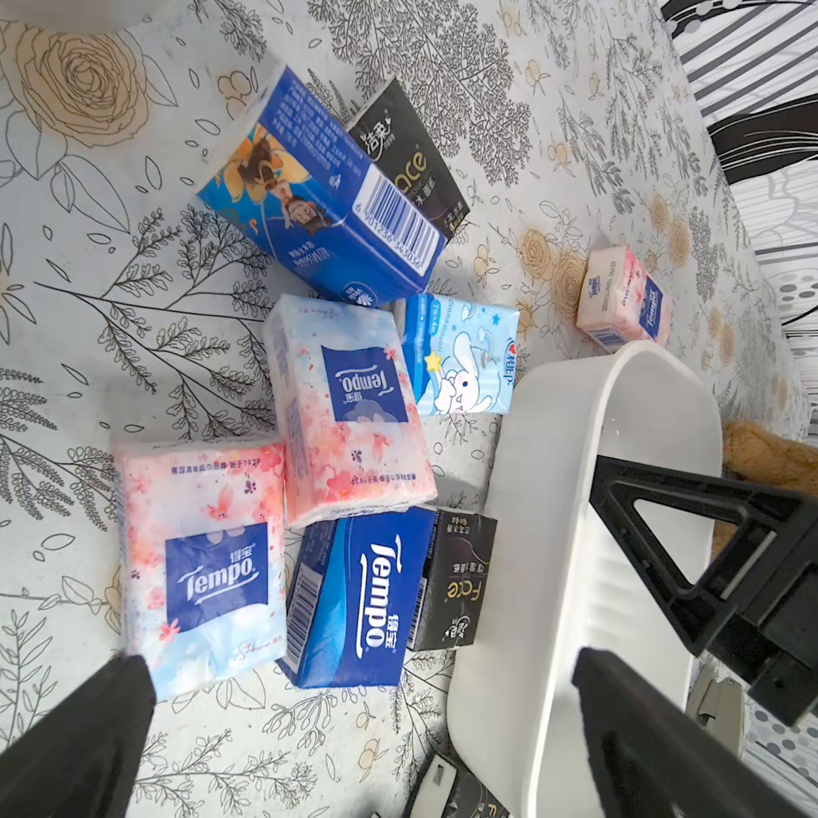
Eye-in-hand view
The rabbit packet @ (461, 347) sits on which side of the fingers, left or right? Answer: right
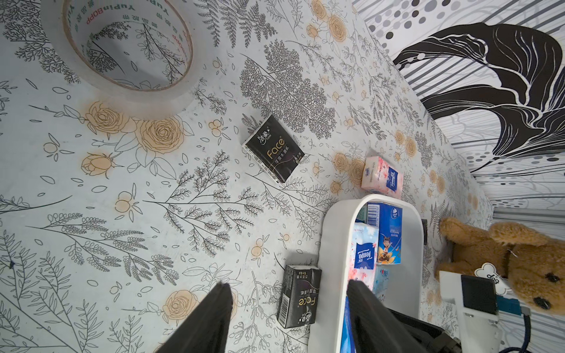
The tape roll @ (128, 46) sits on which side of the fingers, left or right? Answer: left
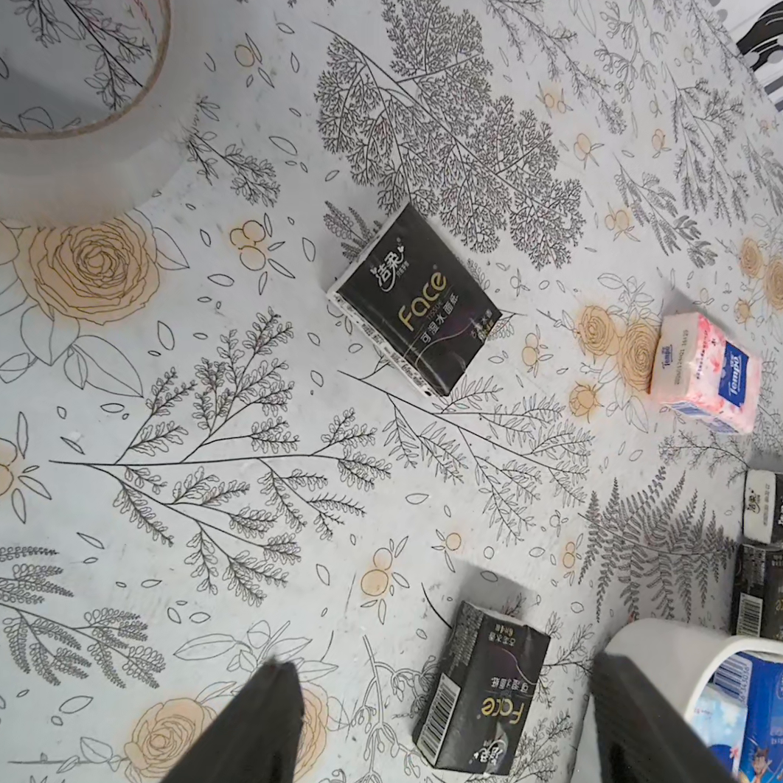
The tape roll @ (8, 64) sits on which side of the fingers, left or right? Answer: left
